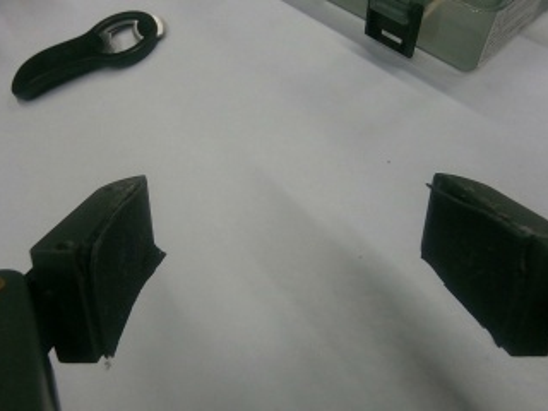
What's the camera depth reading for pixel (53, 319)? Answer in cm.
roughly 7 cm
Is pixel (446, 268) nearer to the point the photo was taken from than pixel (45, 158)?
yes
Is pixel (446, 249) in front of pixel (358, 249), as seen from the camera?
yes
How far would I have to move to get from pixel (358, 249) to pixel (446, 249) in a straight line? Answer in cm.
roughly 5 cm
